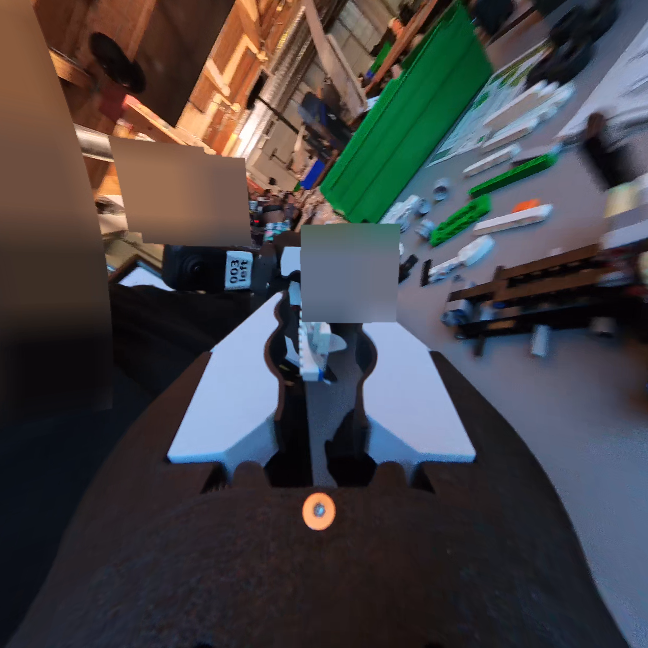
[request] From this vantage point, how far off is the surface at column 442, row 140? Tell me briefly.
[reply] Looks like 42.1 cm.
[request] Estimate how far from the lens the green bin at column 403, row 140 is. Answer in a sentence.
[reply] The camera is 41.5 cm from the green bin at column 403, row 140.
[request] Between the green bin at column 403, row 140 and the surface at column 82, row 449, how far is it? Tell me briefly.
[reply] Looks like 53.7 cm.
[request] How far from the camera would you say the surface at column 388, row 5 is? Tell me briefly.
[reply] Looks like 452.3 cm.
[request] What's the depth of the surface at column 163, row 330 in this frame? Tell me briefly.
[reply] Approximately 36.2 cm.
